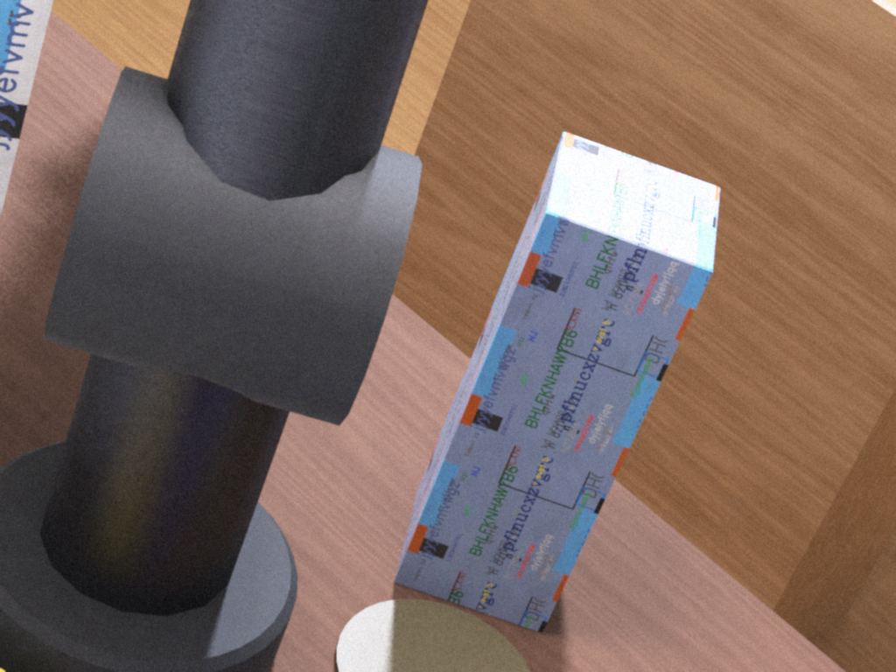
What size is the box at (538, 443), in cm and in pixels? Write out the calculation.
Actual size ≈ 21.7 cm
Opposite edges: (472, 608), (653, 164)
Size in the image = √((653 - 472)² + (608 - 164)²) = 479 px
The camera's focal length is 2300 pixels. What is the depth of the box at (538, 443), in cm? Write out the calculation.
Distance = focal length × actual size / size in the image = 2300 × 21.7 / 479 = 104.2 cm
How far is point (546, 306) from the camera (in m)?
0.930
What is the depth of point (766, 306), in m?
2.124
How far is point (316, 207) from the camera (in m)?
0.808
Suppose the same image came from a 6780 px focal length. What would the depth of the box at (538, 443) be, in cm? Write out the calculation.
Distance = focal length × actual size / size in the image = 6780 × 21.7 / 479 = 307.2 cm
